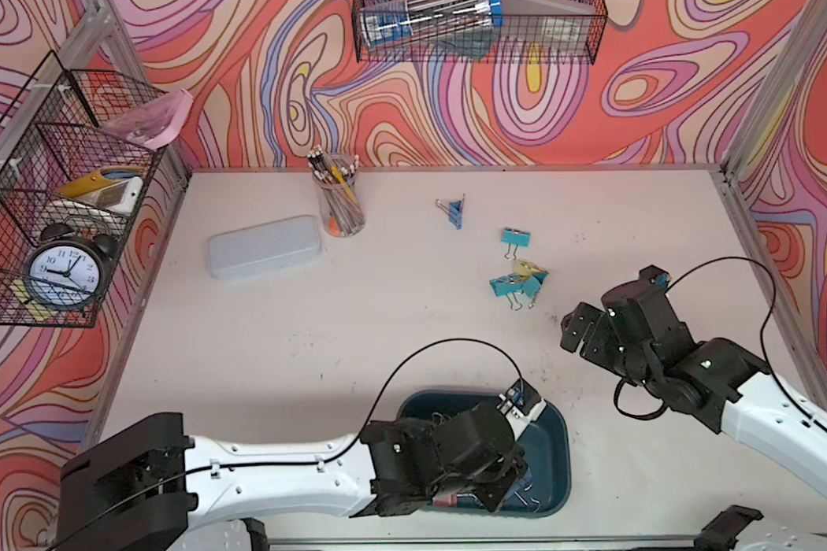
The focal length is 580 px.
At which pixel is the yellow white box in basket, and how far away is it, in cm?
(116, 188), 75.9 cm
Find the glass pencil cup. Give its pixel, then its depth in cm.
(342, 200), 105.4 cm
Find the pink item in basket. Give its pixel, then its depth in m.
(153, 123), 0.785 m
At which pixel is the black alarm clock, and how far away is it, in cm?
(66, 272), 69.0 cm
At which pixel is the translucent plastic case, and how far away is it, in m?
(265, 247), 1.086 m
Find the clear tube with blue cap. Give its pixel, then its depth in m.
(474, 7), 0.794 m
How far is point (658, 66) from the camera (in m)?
1.080
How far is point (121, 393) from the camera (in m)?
0.928
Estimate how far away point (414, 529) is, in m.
0.787
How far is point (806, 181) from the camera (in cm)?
103.1
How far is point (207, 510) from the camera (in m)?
0.434
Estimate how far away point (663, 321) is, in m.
0.616
